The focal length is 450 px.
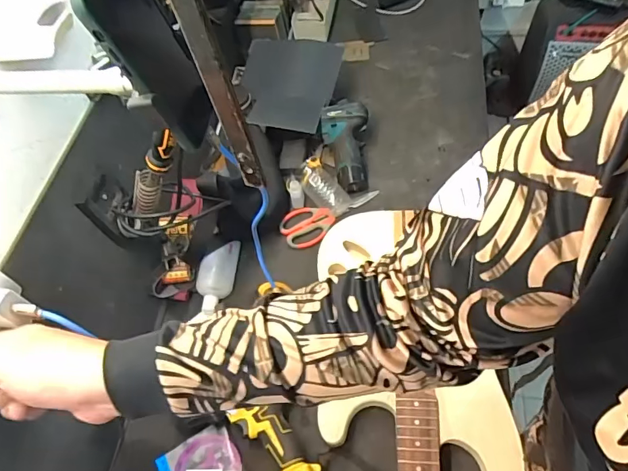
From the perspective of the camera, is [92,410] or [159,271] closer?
[92,410]

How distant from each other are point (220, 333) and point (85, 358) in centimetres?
10.3

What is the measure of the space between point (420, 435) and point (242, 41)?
0.92m

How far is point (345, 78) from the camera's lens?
105.3 centimetres

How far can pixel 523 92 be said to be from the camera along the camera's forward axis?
4.479 feet

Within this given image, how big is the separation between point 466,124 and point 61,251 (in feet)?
2.58

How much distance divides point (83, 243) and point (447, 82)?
820 mm

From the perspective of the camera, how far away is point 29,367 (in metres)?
0.34

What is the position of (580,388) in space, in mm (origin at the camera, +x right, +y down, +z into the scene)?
(155, 89, 258)

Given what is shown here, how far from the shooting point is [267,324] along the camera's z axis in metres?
0.36

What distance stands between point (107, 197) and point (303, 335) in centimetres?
42.6

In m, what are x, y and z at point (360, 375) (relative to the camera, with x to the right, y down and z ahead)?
(0.037, 0.111, 0.353)

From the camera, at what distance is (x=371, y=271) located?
371 mm

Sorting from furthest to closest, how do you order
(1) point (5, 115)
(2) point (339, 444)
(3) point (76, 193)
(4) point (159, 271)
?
(4) point (159, 271), (2) point (339, 444), (3) point (76, 193), (1) point (5, 115)

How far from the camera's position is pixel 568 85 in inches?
8.61

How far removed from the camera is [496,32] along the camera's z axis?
1413mm

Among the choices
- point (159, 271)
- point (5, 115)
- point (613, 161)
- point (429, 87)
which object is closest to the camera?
point (613, 161)

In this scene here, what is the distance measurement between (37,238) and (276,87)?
0.60 meters

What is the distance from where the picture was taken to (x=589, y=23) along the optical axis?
120.6 cm

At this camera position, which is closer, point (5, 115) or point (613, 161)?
point (613, 161)

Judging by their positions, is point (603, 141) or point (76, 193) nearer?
point (603, 141)

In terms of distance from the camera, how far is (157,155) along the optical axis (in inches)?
20.68

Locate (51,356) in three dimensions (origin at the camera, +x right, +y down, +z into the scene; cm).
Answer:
(-20.6, 9.5, 35.7)
